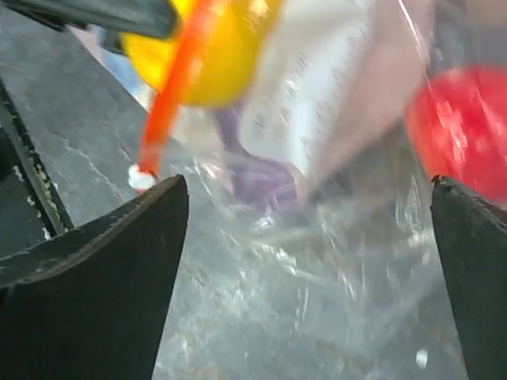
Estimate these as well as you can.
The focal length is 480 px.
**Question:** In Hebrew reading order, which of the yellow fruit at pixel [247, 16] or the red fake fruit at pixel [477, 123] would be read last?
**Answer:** the yellow fruit

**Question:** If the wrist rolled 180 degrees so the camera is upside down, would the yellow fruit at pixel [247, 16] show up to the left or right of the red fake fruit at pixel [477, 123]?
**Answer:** right

